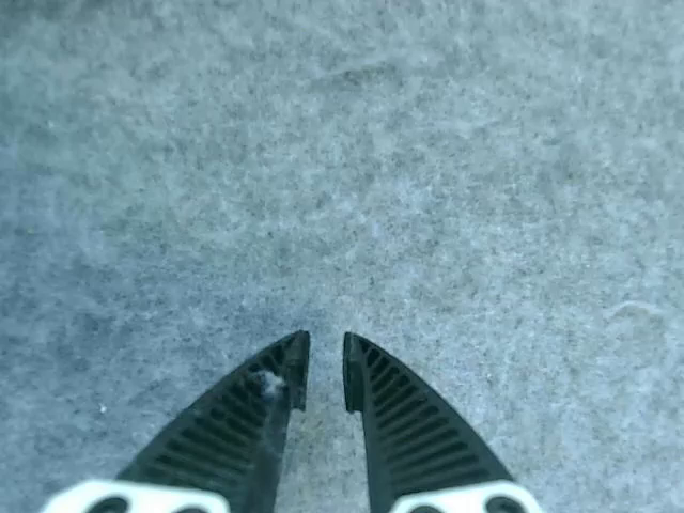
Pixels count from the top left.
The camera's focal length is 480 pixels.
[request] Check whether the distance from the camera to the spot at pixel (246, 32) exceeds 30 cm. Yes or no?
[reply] No.
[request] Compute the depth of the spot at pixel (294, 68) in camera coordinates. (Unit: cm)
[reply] Around 16.7 cm.
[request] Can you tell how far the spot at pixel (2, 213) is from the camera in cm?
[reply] Around 14.6 cm.
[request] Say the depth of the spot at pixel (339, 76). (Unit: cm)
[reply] Around 17.1 cm.
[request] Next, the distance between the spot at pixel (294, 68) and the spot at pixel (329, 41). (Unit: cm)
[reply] Around 1.7 cm.
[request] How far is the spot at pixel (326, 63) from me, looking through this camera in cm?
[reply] Around 17.0 cm.
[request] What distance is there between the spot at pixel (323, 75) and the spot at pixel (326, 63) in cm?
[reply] Around 0.4 cm.
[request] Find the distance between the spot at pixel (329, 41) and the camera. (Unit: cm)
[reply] Around 17.2 cm.
